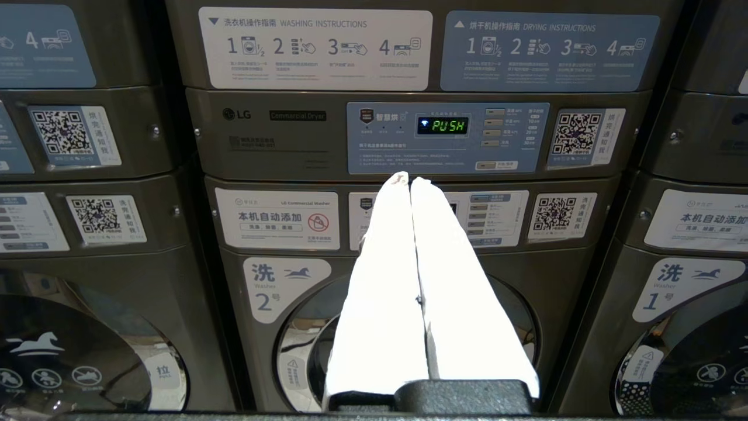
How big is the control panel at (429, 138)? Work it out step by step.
Physical span ≈ 27.8 cm
Opposite edges: (347, 138), (543, 138)
Apparent span = 543 − 347 = 196 px
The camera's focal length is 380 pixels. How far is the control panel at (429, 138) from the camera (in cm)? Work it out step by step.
Distance from the camera = focal length × physical span / apparent span = 380 × 27.8 / 196 = 53.9 cm
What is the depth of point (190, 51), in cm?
47.9
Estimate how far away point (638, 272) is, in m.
0.67
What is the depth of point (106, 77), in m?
0.50
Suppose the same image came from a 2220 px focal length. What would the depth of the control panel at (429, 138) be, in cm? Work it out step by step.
Distance from the camera = focal length × physical span / apparent span = 2220 × 27.8 / 196 = 314.9 cm
